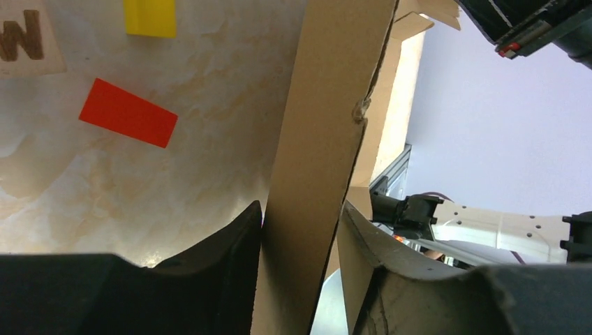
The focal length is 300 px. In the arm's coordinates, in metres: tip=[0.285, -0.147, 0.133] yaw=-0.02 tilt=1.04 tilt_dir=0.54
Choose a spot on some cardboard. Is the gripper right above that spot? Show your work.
Cardboard: pixel (31, 58)
Spot straight below the gripper: (157, 156)
Error right in the picture ≈ -0.062 m
Error up in the picture ≈ 0.069 m
Picture right, in the arm's axes = (cos(yaw), sin(yaw)) = (cos(-0.02), sin(-0.02)) = (1.000, -0.020)
Picture up, in the arm's axes = (-sin(yaw), cos(yaw)) = (0.020, 1.000)
Move = error right × picture right + error up × picture up = -0.062 × (1.000, -0.020) + 0.069 × (0.020, 1.000) = (-0.061, 0.070) m
Target = tip + move = (0.285, -0.147) + (-0.061, 0.070) = (0.224, -0.077) m
Distance to move = √((-0.061)² + 0.070²) = 0.093 m
Lined up (within 0.02 m)? 0.093 ≥ 0.02, so no
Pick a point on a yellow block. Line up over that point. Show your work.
Yellow block: pixel (151, 21)
Spot straight below the gripper: (157, 156)
Error right in the picture ≈ 0.005 m
Error up in the picture ≈ 0.086 m
Picture right, in the arm's axes = (cos(yaw), sin(yaw)) = (cos(-0.02), sin(-0.02)) = (1.000, -0.020)
Picture up, in the arm's axes = (-sin(yaw), cos(yaw)) = (0.020, 1.000)
Move = error right × picture right + error up × picture up = 0.005 × (1.000, -0.020) + 0.086 × (0.020, 1.000) = (0.007, 0.086) m
Target = tip + move = (0.285, -0.147) + (0.007, 0.086) = (0.292, -0.061) m
Distance to move = √(0.007² + 0.086²) = 0.086 m
Already lined up (within 0.02 m)? 0.086 ≥ 0.02, so no
